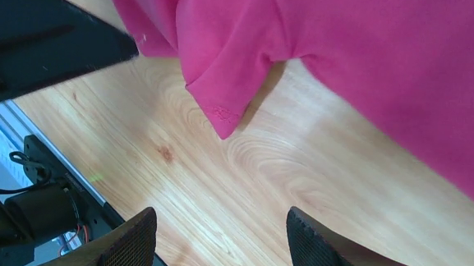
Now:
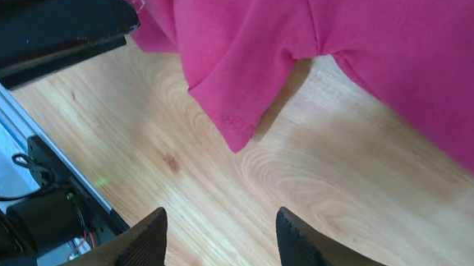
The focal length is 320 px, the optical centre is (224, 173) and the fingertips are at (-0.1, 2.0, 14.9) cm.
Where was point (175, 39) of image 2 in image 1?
[176, 45]
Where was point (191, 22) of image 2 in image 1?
[190, 32]
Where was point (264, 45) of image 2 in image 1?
[247, 50]
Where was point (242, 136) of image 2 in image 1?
[229, 124]
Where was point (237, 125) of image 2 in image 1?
[225, 115]
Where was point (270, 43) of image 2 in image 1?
[252, 48]
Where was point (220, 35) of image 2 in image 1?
[214, 41]
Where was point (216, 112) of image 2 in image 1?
[208, 105]
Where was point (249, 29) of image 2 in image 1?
[236, 39]
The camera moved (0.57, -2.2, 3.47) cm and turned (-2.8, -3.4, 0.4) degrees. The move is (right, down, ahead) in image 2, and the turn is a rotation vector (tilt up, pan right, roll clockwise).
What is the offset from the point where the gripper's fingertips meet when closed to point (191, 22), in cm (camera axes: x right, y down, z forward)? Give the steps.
In image 1: (190, 32)
Lens distortion: small
Corrected for the turn = (190, 32) rotated by (2.8, 3.4, -0.4) degrees = (207, 14)
Parallax in x = 207 − 191 = 16 px
Pixels from centre = 207 − 224 = -17 px
Depth = (focal length × move right − pixels from centre × move ahead) ÷ parallax = (320 × 0.57 − (-17) × 3.47) ÷ 16 = (182.4 − (-58.99)) ÷ 16 = 241.39 ÷ 16 = 15.1 cm
Right of the camera = (x − centre x) × depth ÷ focal length = (191 − 224) × 15.1 ÷ 320 = -1.6 cm
Down from the camera = (y − centre y) × depth ÷ focal length = (22 − 173) × 15.1 ÷ 320 = -7.1 cm
From the fingertips = (right, down, depth) − fingertips = (-1.6, -7.1, 15.1) − (-0.1, 2.0, 14.9) = (-1.5, -9.1, 0.2) cm
Would closing now pinch that exact spot? no
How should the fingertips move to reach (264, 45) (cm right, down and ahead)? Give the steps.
In image 1: (247, 50)
Lens distortion: small
Corrected for the turn = (247, 50) rotated by (2.8, 3.4, -0.4) degrees = (266, 31)
Parallax in y = 31 − 45 = -14 px
Pixels from centre = 31 − 173 = -142 px
Depth = (focal length × move down − pixels from centre × move ahead) ÷ parallax = (320 × (-2.2) − (-142) × 3.47) ÷ (-14) = (-704 − (-492.74)) ÷ (-14) = -211.26 ÷ (-14) = 15.1 cm
Right of the camera = (x − centre x) × depth ÷ focal length = (264 − 224) × 15.1 ÷ 320 = 1.9 cm
Down from the camera = (y − centre y) × depth ÷ focal length = (45 − 173) × 15.1 ÷ 320 = -6.0 cm
From the fingertips = (right, down, depth) − fingertips = (1.9, -6.0, 15.1) − (-0.1, 2.0, 14.9) = (2.0, -8.0, 0.2) cm
Would closing now pinch that exact spot? no
